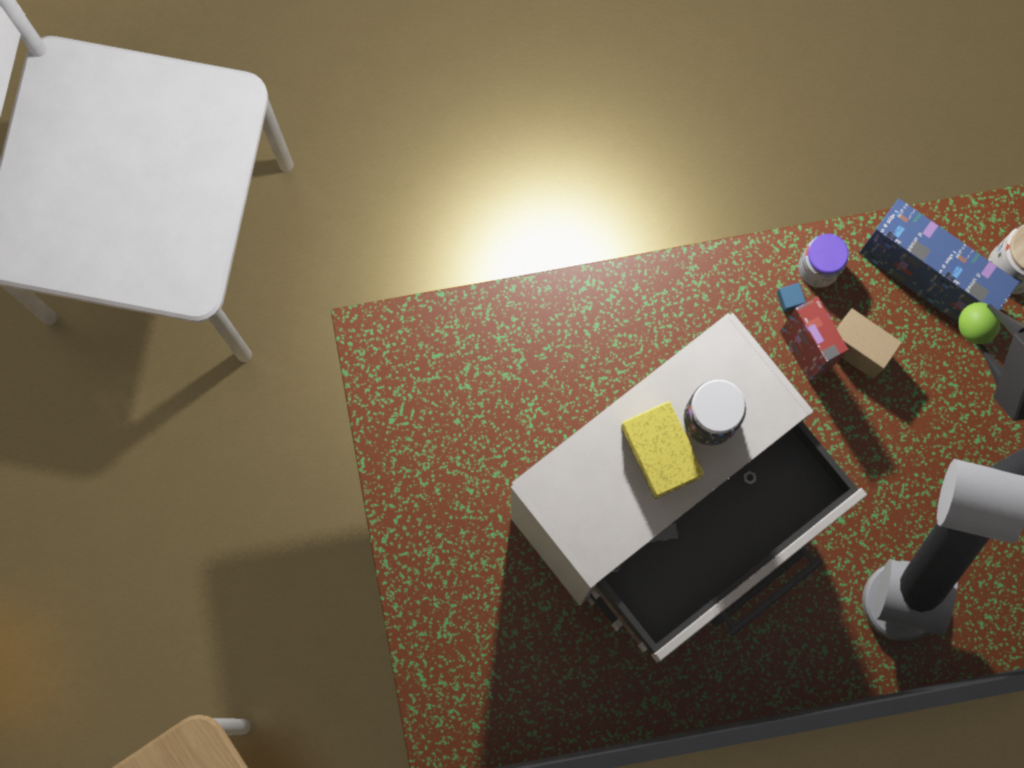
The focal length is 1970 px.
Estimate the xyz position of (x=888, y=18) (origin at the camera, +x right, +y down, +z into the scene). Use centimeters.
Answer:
(73.7, -71.5, 386.4)

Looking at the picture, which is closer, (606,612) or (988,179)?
(606,612)

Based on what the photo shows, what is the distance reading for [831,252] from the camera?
9.940ft

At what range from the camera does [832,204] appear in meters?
3.80

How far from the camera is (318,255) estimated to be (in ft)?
12.41

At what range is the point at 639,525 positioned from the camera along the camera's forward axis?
2641 millimetres

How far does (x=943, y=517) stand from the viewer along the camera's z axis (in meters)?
2.60

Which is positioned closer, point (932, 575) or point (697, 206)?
point (932, 575)

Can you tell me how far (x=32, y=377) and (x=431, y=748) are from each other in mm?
1220

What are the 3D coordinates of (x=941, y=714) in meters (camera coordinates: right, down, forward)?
(0.791, 0.609, 3.638)

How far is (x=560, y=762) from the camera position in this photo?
8.520ft

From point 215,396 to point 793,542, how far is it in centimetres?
144.6

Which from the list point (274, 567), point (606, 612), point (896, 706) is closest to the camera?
point (896, 706)

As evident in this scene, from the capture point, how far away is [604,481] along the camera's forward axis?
2.65m

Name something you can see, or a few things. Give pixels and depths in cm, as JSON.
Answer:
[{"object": "box", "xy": [866, 344], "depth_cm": 301.1}]

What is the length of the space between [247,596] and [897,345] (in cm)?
134.6

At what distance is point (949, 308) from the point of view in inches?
121.29

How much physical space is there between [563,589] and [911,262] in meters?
0.73
